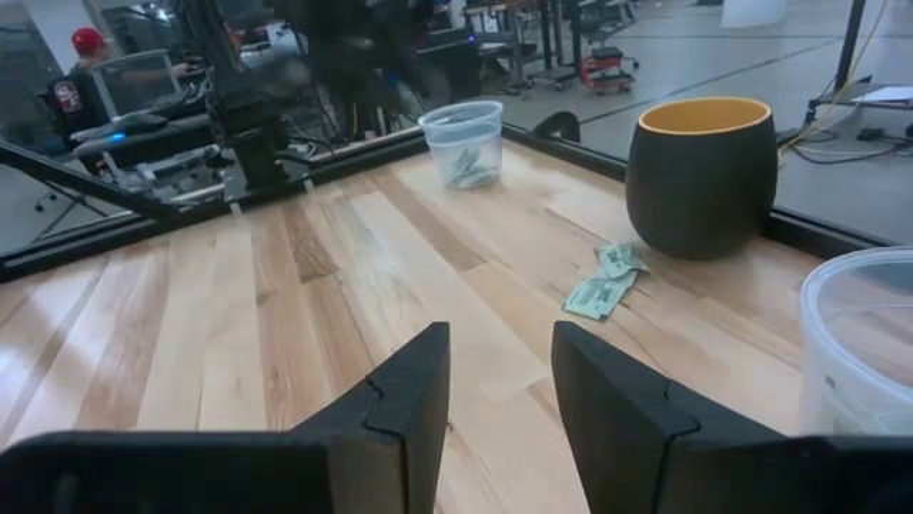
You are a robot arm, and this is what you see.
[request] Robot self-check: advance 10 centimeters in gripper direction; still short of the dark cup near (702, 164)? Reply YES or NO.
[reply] YES
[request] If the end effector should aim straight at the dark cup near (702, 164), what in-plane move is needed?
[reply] right by 15.4 centimeters / up by 0.6 centimeters
